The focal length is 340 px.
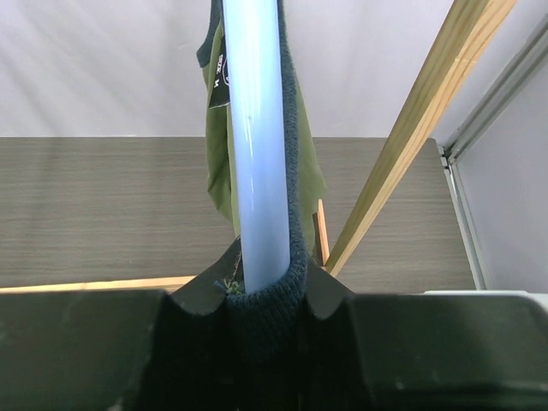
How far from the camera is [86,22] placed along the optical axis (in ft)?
1.539

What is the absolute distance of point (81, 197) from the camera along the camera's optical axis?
24.37 inches

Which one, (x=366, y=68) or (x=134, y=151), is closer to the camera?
(x=366, y=68)

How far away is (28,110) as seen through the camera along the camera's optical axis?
621mm

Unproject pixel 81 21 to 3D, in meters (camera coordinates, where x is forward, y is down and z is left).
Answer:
(0.468, -0.258, 0.273)

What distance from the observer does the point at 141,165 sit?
654mm

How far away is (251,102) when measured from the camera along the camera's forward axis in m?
0.083

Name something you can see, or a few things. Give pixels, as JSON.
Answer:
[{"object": "pale blue hanger", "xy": [255, 128]}]

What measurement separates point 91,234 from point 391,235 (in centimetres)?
53.1

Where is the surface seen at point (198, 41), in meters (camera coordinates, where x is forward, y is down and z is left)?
(0.497, -0.244, 0.115)

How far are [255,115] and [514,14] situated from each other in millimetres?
557

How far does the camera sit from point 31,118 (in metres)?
0.640

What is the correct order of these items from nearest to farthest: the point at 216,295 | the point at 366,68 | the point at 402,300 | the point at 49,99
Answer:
the point at 402,300 < the point at 216,295 < the point at 366,68 < the point at 49,99

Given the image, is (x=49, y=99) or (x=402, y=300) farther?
(x=49, y=99)

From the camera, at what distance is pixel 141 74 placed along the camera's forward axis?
1.803 ft

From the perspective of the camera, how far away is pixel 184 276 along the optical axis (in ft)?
1.819

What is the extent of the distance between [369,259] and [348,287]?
6.2 centimetres

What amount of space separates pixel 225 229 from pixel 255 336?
1.714 feet
